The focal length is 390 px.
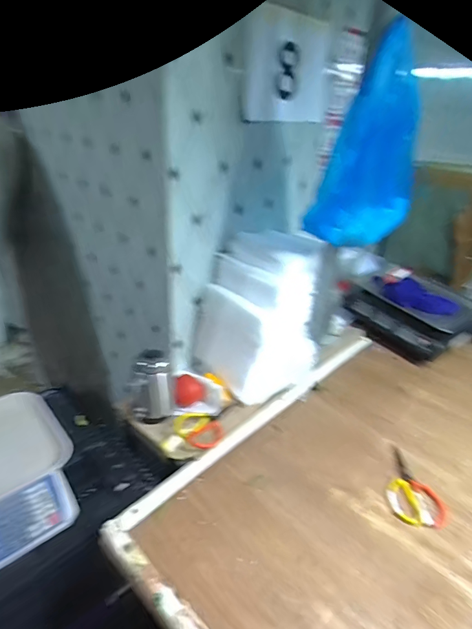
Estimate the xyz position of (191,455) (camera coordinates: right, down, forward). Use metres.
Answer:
(-0.086, 0.272, 0.753)

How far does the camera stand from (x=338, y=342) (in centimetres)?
119.2

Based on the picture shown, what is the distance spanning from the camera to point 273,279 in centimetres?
83.5

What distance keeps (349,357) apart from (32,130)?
1.10 metres

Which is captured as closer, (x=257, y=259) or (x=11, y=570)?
(x=11, y=570)

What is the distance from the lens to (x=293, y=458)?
0.79m

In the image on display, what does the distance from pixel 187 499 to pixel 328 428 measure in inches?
14.19

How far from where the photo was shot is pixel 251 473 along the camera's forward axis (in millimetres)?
749

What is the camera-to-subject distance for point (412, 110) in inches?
27.73

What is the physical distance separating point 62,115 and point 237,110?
0.47 metres

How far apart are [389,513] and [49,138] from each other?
3.951 feet

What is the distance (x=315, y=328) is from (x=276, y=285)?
0.698ft

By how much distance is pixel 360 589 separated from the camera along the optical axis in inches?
23.29

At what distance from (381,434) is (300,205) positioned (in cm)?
62.8

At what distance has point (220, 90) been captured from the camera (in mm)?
771

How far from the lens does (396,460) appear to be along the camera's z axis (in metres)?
0.81

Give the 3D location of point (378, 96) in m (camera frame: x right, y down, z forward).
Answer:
(0.258, -0.395, 0.707)

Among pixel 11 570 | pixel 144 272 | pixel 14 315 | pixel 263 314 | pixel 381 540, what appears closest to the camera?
pixel 11 570

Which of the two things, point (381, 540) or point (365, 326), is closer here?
point (381, 540)

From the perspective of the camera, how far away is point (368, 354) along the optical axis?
112.3 cm

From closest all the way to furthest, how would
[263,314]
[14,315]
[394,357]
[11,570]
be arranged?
1. [11,570]
2. [263,314]
3. [394,357]
4. [14,315]

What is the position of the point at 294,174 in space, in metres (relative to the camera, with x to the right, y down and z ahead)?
(0.160, -0.382, 1.067)

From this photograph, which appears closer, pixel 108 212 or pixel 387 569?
pixel 387 569
